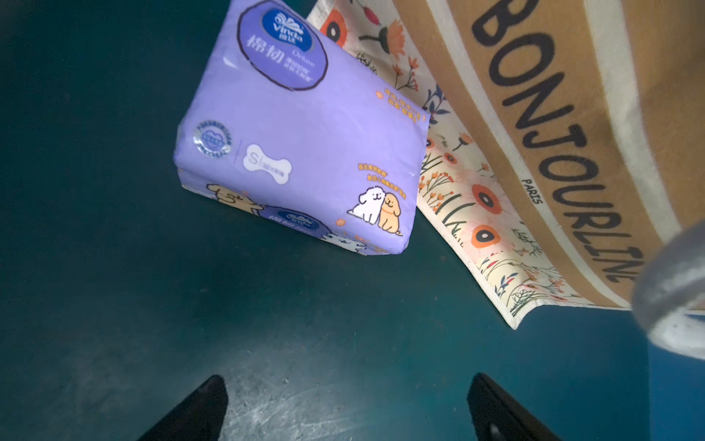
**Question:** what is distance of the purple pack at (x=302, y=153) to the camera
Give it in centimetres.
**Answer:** 12.2 cm.

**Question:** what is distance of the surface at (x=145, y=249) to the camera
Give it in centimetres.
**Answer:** 13.7 cm.

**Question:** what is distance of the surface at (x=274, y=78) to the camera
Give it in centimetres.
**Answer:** 11.8 cm.

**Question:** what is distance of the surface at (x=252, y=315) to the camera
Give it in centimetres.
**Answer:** 16.1 cm.

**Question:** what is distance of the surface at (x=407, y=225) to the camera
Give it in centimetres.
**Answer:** 15.0 cm.

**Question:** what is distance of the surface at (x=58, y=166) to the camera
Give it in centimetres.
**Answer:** 12.4 cm.

